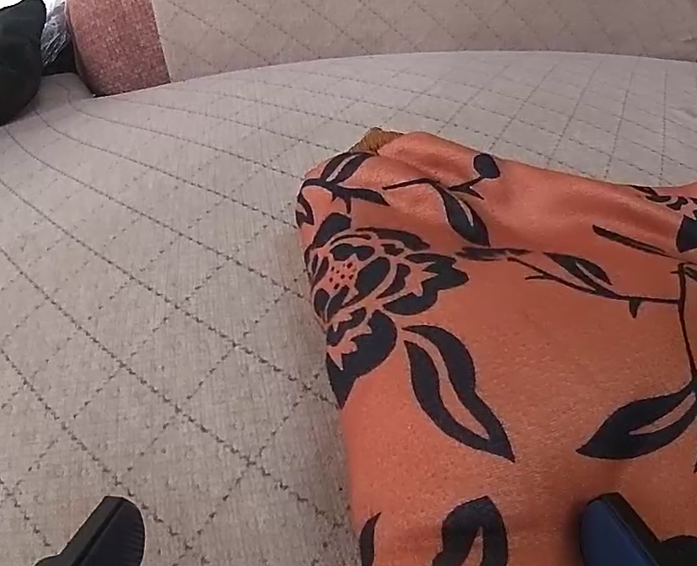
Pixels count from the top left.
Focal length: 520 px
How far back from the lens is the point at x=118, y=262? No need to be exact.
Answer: 24 cm.
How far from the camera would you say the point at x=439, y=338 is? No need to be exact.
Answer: 12 cm.
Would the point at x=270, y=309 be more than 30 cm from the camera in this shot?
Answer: No.
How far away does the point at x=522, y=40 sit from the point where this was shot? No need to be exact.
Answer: 48 cm.
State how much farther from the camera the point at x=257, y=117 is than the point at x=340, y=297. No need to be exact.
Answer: 19 cm.
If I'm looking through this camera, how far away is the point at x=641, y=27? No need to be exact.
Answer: 48 cm.
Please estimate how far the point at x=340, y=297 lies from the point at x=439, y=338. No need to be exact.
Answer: 4 cm.
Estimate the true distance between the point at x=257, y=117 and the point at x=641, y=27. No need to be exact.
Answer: 46 cm.
